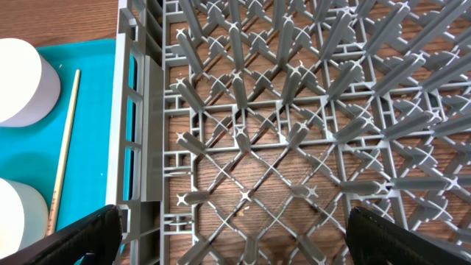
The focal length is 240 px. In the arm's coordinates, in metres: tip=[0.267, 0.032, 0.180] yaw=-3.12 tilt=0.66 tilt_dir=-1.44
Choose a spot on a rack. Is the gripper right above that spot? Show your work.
Rack: pixel (294, 110)
Where the gripper would land: (247, 198)
Gap right in the image ≈ 0.057 m
Gap up in the image ≈ 0.103 m
Image right, in the arm's axes = (cos(yaw), sin(yaw)) = (cos(-3.12), sin(-3.12)) = (-1.000, -0.022)
Image up, in the arm's axes = (-sin(yaw), cos(yaw)) = (0.022, -1.000)
Move = gap right × image right + gap up × image up = 0.057 × (-1.000, -0.022) + 0.103 × (0.022, -1.000) = (-0.055, -0.104) m
New position = tip + move = (0.267, 0.032) + (-0.055, -0.104) = (0.212, -0.072) m
Distance to move = √((-0.055)² + (-0.104)²) = 0.118 m
Lined up (within 0.02 m)? 0.118 ≥ 0.02, so no
